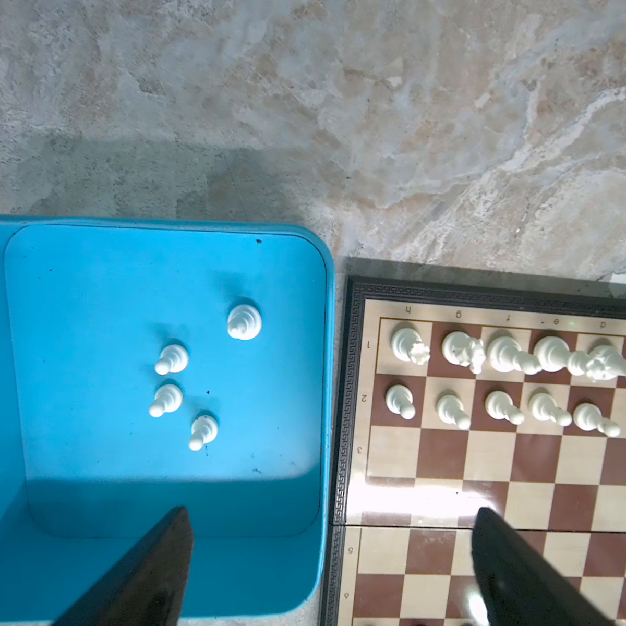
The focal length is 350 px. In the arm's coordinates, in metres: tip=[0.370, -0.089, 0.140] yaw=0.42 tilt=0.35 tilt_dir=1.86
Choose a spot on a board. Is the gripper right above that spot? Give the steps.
Board: pixel (444, 309)
Where the gripper would land: (320, 415)
Error right in the image ≈ 0.075 m
Error up in the image ≈ 0.044 m
Image right, in the arm's axes = (cos(yaw), sin(yaw)) = (cos(0.42), sin(0.42)) = (0.913, 0.408)
Image up, in the arm's axes = (-sin(yaw), cos(yaw)) = (-0.408, 0.913)
Move = error right × image right + error up × image up = 0.075 × (0.913, 0.408) + 0.044 × (-0.408, 0.913) = (0.051, 0.071) m
Target = tip + move = (0.370, -0.089) + (0.051, 0.071) = (0.421, -0.018) m
Length of the move = √(0.051² + 0.071²) = 0.087 m
Lined up (within 0.02 m)? 0.087 ≥ 0.02, so no
